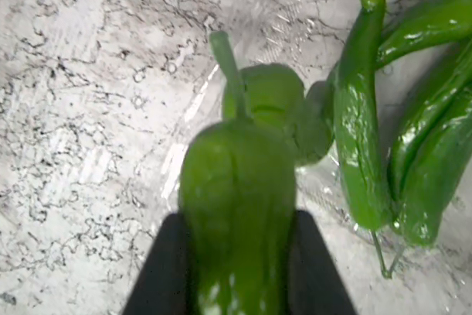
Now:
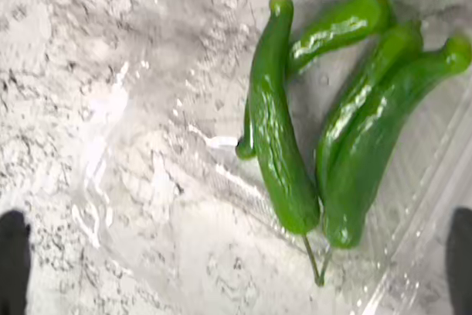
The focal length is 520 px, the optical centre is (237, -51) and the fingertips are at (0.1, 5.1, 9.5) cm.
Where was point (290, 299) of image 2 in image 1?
[349, 287]
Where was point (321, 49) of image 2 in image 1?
[412, 48]
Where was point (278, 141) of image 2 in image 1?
[365, 139]
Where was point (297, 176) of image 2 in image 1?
[379, 173]
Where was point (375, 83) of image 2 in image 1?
[464, 83]
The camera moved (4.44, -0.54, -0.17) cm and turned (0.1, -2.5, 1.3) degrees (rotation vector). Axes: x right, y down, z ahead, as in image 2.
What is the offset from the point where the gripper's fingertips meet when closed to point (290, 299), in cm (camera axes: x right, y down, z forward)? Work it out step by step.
Same point in image 1: (349, 287)
Lens distortion: small
Without the rotation = (349, 287) rotated by (-0.1, 2.5, -1.3) degrees = (381, 289)
Shift in x = 381 - 290 = 91 px
Pixels from centre = 381 - 237 = 144 px
Depth = (focal length * move right - pixels from centre * move ahead) / shift = (520 * 4.44 - 144 * (-0.17)) / 91 = (2308.8 - (-24.48)) / 91 = 2333.28 / 91 = 25.6 cm
Right of the camera ~ 2.6 cm
Down from the camera ~ 16.1 cm
From the fingertips = (right, down, depth) - fingertips = (2.6, 16.1, 25.6) - (0.1, 5.1, 9.5) = (2.5, 11.0, 16.1) cm
Between the fingers? no
